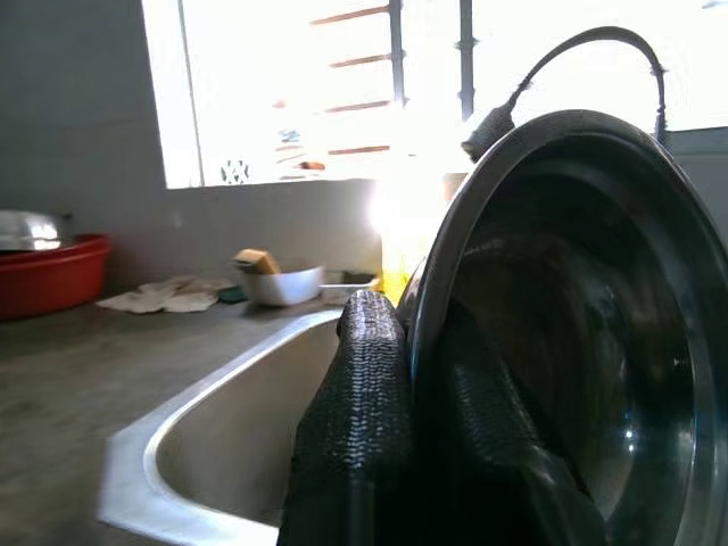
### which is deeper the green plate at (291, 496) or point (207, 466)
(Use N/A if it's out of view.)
N/A

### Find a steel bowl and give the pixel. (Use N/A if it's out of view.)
(569, 342)

